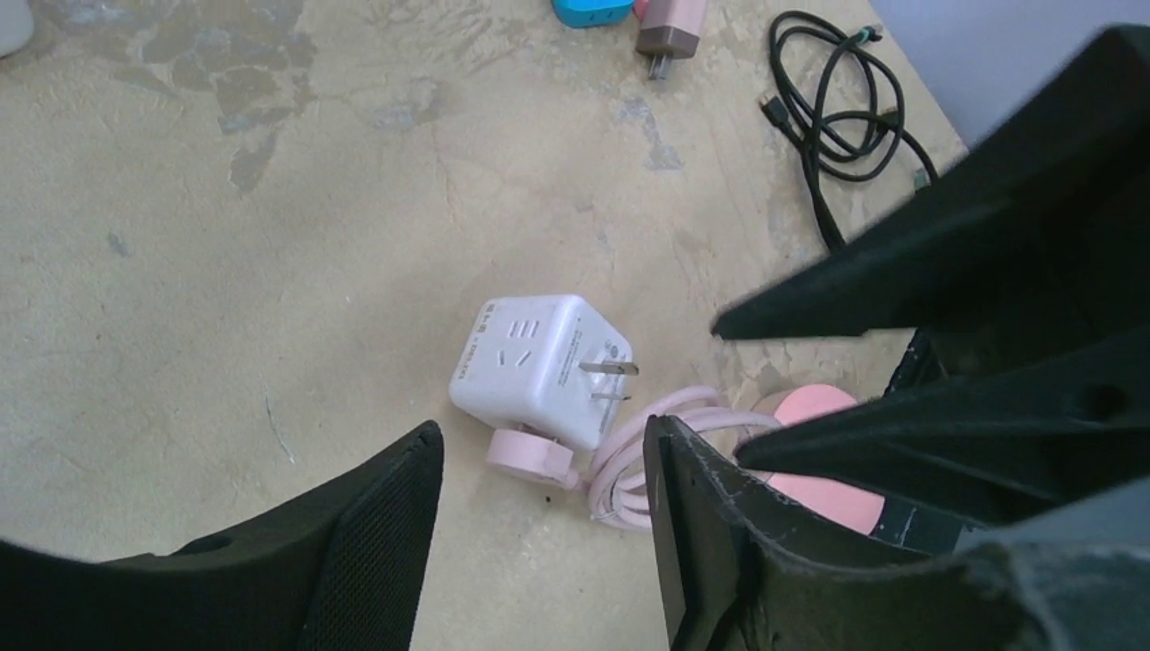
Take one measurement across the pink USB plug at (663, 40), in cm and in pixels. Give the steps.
Real span ≈ 4.1 cm
Opposite edges: (638, 40), (699, 40)
Span in the image = 699 - 638 = 61 px
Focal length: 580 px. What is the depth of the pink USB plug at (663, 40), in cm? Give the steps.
Distance from the camera = focal length × real span / span in the image = 580 × 4.1 / 61 = 39.0 cm
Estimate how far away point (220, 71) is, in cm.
27.2
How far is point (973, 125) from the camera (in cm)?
63.3
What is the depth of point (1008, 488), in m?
0.160
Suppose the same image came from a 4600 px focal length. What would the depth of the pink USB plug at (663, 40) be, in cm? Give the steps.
Distance from the camera = focal length × real span / span in the image = 4600 × 4.1 / 61 = 309.2 cm
